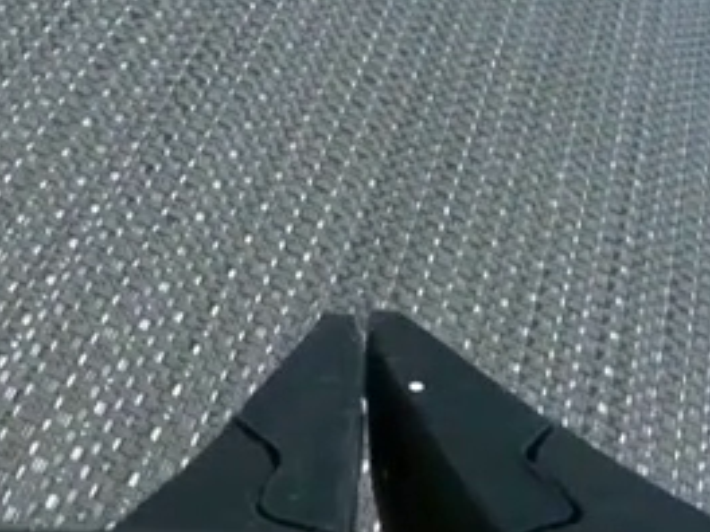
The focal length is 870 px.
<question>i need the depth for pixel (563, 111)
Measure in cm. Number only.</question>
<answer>27.7</answer>
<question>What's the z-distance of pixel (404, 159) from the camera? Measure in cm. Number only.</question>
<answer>24.6</answer>
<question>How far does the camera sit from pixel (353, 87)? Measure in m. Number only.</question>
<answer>0.251</answer>
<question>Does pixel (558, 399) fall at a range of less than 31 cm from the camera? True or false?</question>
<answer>true</answer>
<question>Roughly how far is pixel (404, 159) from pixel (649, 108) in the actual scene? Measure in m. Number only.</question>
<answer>0.095</answer>
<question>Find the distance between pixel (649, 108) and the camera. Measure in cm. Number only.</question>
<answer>29.1</answer>
